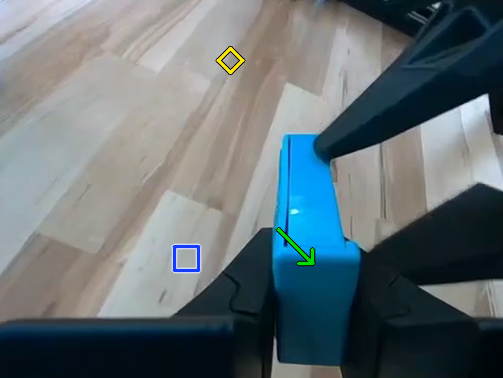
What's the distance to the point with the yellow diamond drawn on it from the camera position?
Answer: approx. 28.3 cm
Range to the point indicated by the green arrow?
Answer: approx. 6.8 cm
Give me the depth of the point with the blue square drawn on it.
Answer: approx. 17.9 cm
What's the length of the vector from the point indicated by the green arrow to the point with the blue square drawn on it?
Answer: approx. 12.1 cm
